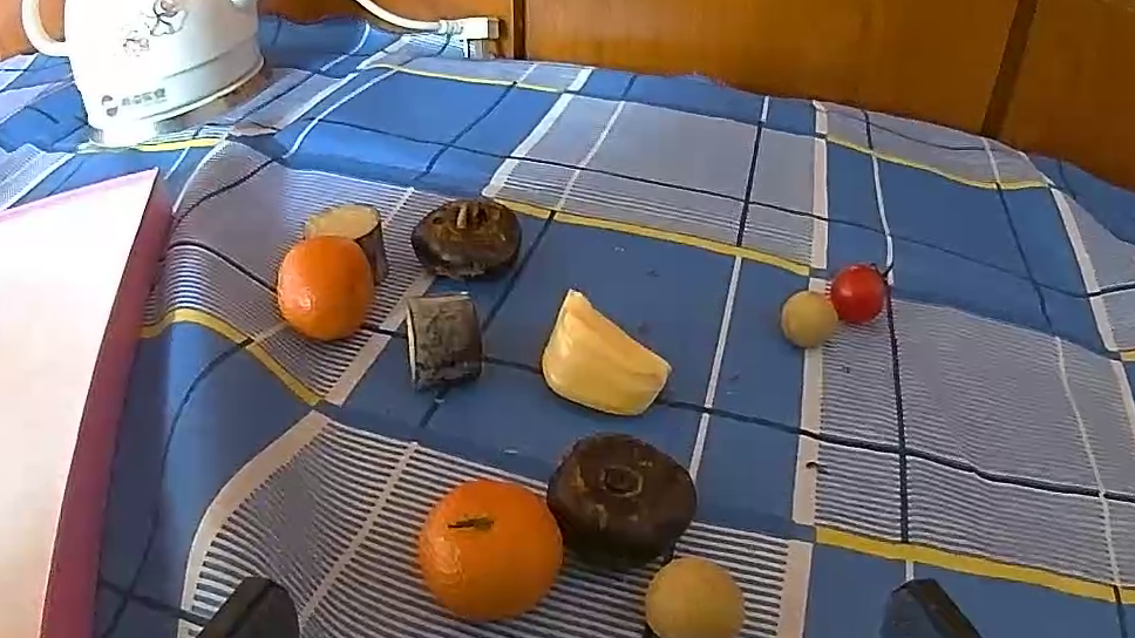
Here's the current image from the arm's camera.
> Which of the cherry tomato at (860, 292) or the dark round fruit at (622, 495) could a straight wire from the camera reach only using the longer length?
A: the cherry tomato
B: the dark round fruit
A
> With scissors working down from the picture's top, which of the dark round fruit at (622, 495) or the yellow wedge at (603, 355) do they reach first?
A: the yellow wedge
B: the dark round fruit
A
> A mislabeled point sits on the dark round fruit at (622, 495) although it was supposed to mark the cherry tomato at (860, 292). Is the mistake an offset to the left or right?
A: left
B: right
A
> Using a depth slice that isolates whichever of the small yellow ball at (694, 603) and the cherry tomato at (860, 292) is nearer, would the slice exclude the cherry tomato at (860, 292)?
A: yes
B: no
A
> The cherry tomato at (860, 292) lands on which side, right or left, if the image is flipped top-to-bottom?
A: right
B: left
A
